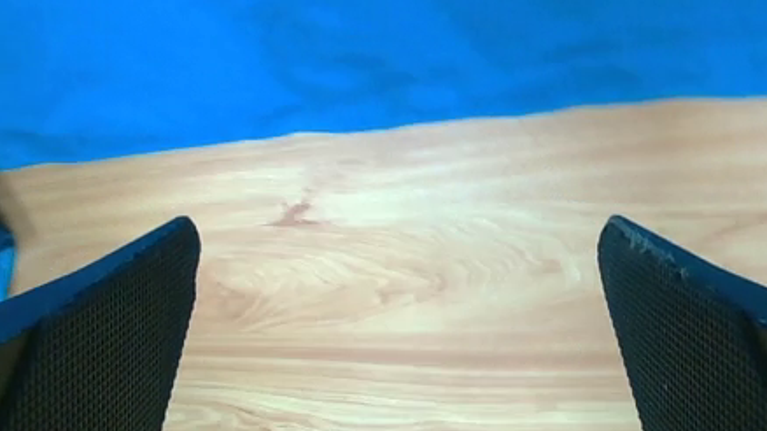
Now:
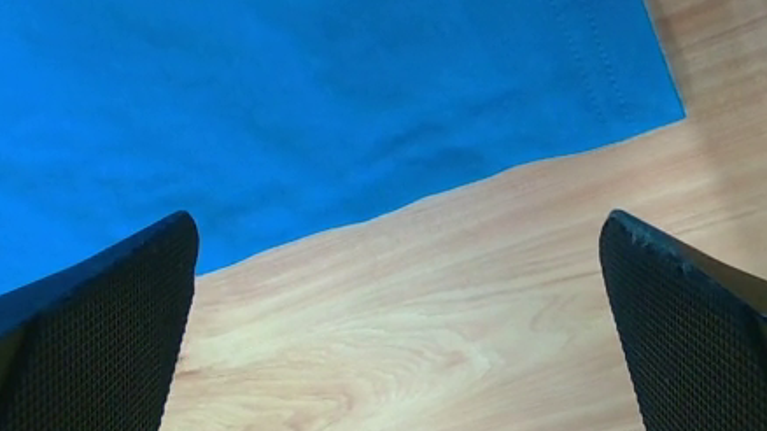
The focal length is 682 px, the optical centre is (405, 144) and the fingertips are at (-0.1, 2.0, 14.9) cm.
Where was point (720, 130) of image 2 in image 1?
out of view
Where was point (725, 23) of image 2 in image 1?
out of view
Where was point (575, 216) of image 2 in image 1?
[702, 158]
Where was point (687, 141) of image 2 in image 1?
out of view
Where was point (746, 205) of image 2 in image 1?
out of view
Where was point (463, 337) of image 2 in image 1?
[565, 247]
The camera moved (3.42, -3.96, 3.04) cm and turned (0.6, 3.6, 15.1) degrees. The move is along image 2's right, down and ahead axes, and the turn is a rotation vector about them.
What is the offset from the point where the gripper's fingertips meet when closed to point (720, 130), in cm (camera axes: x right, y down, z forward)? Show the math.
In image 1: out of view, so can't triangulate
Estimated depth ≈ 18.8 cm
Right of the camera = (x - centre x) * depth / focal length = (720 - 405) * 18.8 / 682 = 8.7 cm
Down from the camera = (y - centre y) * depth / focal length = (130 - 144) * 18.8 / 682 = -0.4 cm
Offset = (right, down, depth) - fingertips = (8.7, -0.4, 18.8) - (-0.1, 2.0, 14.9) = (8.8, -2.4, 3.9) cm
Would closing now pinch that exact spot? no
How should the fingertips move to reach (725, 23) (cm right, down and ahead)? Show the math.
In image 1: out of view, so can't triangulate
Estimated depth ≈ 17.5 cm
Right of the camera = (x - centre x) * depth / focal length = (725 - 405) * 17.5 / 682 = 8.2 cm
Down from the camera = (y - centre y) * depth / focal length = (23 - 144) * 17.5 / 682 = -3.1 cm
Offset = (right, down, depth) - fingertips = (8.2, -3.1, 17.5) - (-0.1, 2.0, 14.9) = (8.3, -5.1, 2.6) cm
Would closing now pinch that exact spot? no
